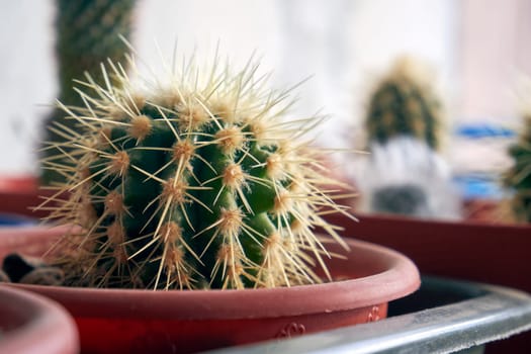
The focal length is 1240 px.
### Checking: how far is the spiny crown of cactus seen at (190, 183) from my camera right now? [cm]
about 33.9 cm

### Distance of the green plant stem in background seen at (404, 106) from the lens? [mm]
about 628 mm

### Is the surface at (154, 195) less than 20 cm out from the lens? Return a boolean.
false

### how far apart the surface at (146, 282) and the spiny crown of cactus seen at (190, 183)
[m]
about 0.030 m

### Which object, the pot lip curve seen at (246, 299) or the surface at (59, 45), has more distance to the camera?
the surface at (59, 45)

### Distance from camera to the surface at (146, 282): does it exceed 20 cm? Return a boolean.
true

